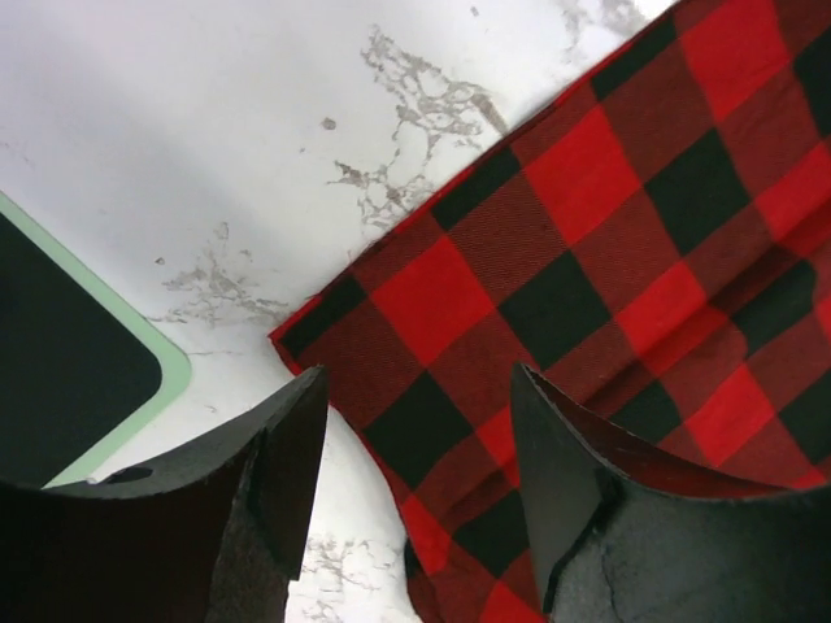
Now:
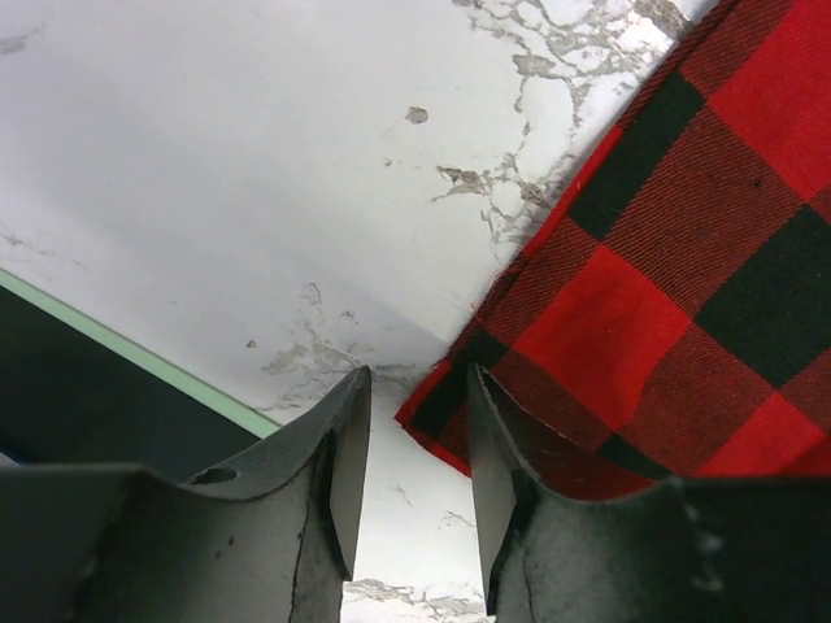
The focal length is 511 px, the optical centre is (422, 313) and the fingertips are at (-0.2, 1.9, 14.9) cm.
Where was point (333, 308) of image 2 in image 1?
[235, 245]
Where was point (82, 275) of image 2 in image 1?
[27, 170]
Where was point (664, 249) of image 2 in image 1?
[483, 252]
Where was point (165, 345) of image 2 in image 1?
[84, 248]
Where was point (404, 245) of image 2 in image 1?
[300, 210]
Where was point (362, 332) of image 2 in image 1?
[254, 269]
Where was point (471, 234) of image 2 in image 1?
[350, 213]
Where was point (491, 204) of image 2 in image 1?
[366, 196]
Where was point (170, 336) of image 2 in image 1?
[91, 241]
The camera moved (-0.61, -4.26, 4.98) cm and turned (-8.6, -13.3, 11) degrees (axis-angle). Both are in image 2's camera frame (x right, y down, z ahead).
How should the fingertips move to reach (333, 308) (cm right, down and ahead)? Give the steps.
Same point in image 1: (235, 245)
Lens distortion: small
With the camera's turn undone = (235, 245) rotated by (8.6, 13.3, -11) degrees = (341, 196)
Disparity in y = 196 - 308 = -112 px
Pixels from centre = 196 - 313 = -117 px
Depth = (focal length × move down - pixels from centre × move ahead) / disparity = (511 × (-4.26) - (-117) × 4.98) / (-112) = (-2176.86 - (-582.66)) / (-112) = -1594.2 / (-112) = 14.2 cm
Right of the camera = (x - centre x) × depth / focal length = (333 - 422) × 14.2 / 511 = -2.5 cm
Down from the camera = (y - centre y) × depth / focal length = (308 - 313) × 14.2 / 511 = -0.1 cm
From the fingertips = (right, down, depth) - fingertips = (-2.5, -0.1, 14.2) - (-0.2, 1.9, 14.9) = (-2.3, -2.0, -0.7) cm
Would closing now pinch that exact spot? maybe
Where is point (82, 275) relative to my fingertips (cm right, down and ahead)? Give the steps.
Same point in image 1: (27, 170)
Lens distortion: small
With the camera's turn undone = (27, 170) rotated by (8.6, 13.3, -11) degrees = (155, 171)
Disparity in y = 171 - 275 = -104 px
Pixels from centre = 171 - 313 = -142 px
Depth = (focal length × move down - pixels from centre × move ahead) / disparity = (511 × (-4.26) - (-142) × 4.98) / (-104) = (-2176.86 - (-707.16)) / (-104) = -1469.7 / (-104) = 14.1 cm
Right of the camera = (x - centre x) × depth / focal length = (82 - 422) × 14.1 / 511 = -9.4 cm
Down from the camera = (y - centre y) × depth / focal length = (275 - 313) × 14.1 / 511 = -1.0 cm
From the fingertips = (right, down, depth) - fingertips = (-9.4, -1.0, 14.1) - (-0.2, 1.9, 14.9) = (-9.2, -2.9, -0.8) cm
Would closing now pinch that exact spot? no
